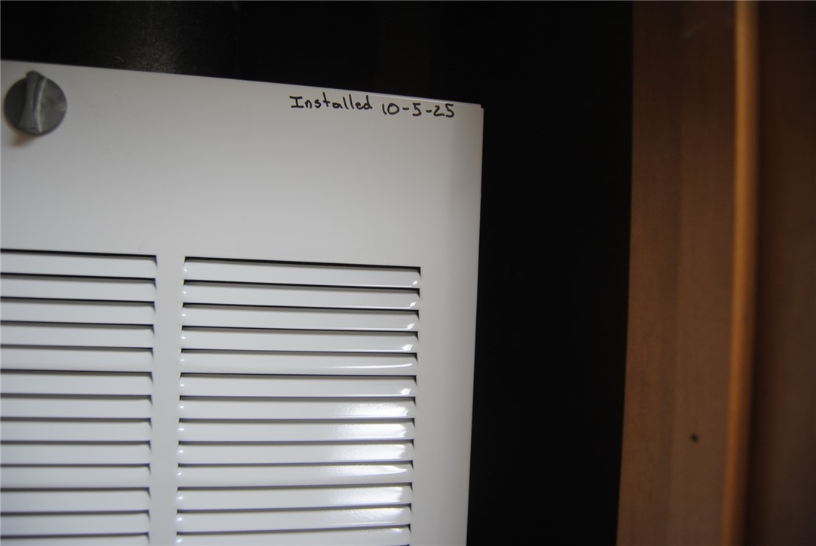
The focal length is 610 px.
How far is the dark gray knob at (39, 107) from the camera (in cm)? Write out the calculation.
Edges: (35, 70), (35, 136)
Actual span: about 3.2 cm
Apparent span = 136 - 70 = 66 px
Depth = focal length * actual span / apparent span = 610 * 3.2 / 66 = 29.6 cm
